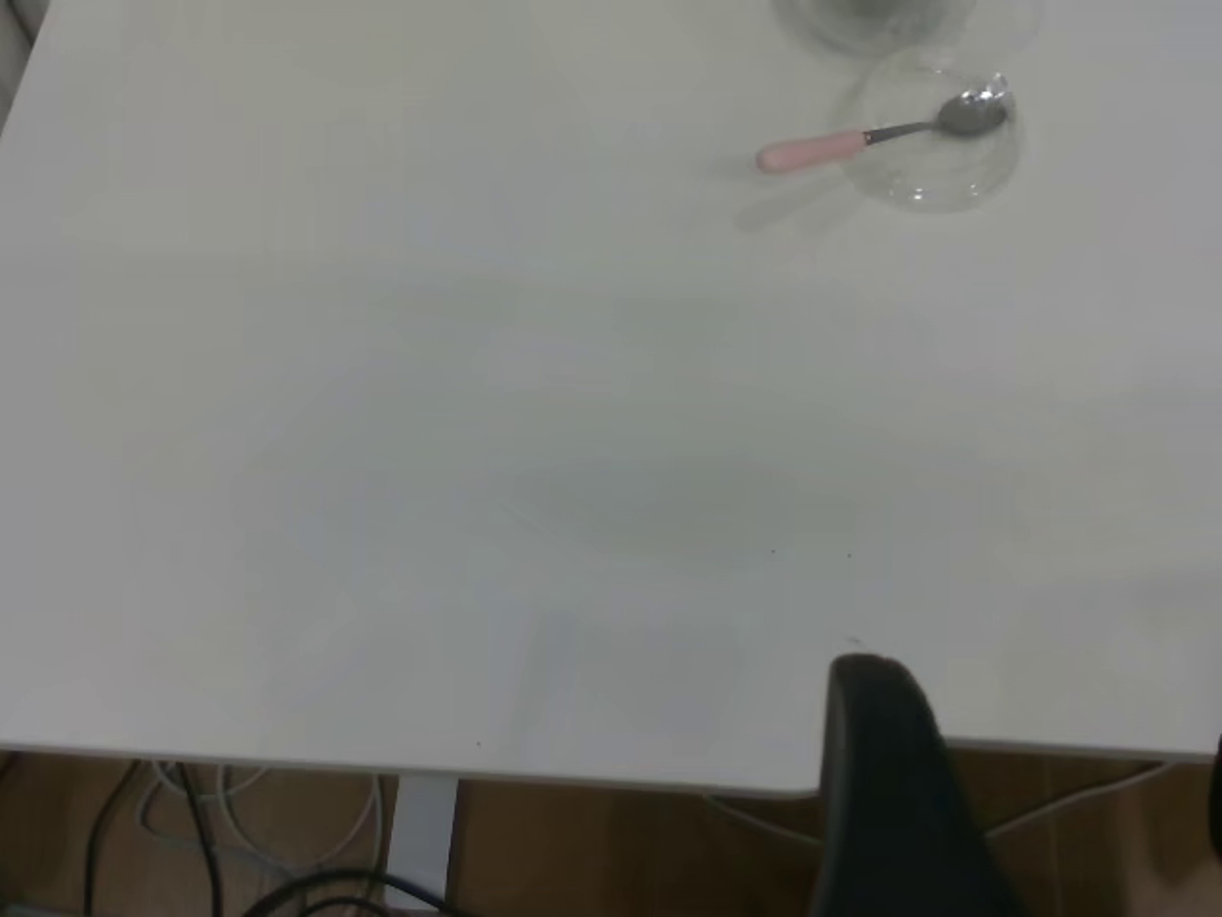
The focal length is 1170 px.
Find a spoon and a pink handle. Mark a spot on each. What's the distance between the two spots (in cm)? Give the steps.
Spoon: at (982, 109), depth ≈ 57.7 cm
Pink handle: at (795, 153), depth ≈ 57.0 cm
Difference across the image ≈ 9.5 cm
Depth difference = 57.7 − 57.0 = 0.7 cm
Straight-line distance = √(difference across the image² + depth difference²) = √(9.5² + 0.7²) = 9.5 cm
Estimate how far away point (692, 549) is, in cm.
48.5
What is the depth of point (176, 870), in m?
1.02
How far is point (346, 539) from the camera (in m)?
0.49
